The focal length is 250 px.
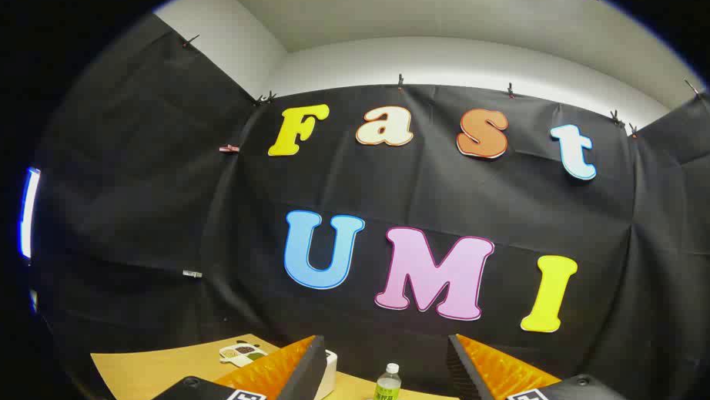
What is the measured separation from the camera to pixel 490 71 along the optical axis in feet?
3.23

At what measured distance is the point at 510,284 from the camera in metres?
0.66

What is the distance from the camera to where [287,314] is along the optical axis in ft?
3.05

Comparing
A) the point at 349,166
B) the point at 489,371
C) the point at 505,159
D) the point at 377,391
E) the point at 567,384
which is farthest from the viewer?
the point at 349,166

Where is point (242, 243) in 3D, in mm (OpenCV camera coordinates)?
(-545, 218, 1118)

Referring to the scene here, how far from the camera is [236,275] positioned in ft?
3.60

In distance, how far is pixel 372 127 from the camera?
1.04 metres

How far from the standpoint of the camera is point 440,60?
1.11 m

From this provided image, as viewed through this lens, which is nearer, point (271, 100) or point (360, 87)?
point (360, 87)

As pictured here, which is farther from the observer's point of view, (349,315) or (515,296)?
(349,315)

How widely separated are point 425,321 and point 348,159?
2.492 ft

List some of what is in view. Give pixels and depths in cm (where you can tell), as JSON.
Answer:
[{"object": "table", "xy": [146, 376]}, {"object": "white container", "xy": [328, 374]}, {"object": "small sectioned dish", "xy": [242, 351], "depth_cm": 71.1}]

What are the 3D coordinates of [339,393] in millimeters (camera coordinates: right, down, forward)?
(-76, 659, 549)

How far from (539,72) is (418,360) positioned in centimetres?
162.6

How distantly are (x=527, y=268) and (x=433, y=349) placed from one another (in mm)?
457

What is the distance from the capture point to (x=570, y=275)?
0.58m

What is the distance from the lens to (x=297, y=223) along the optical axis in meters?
1.02

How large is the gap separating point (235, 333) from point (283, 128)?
1.22 m
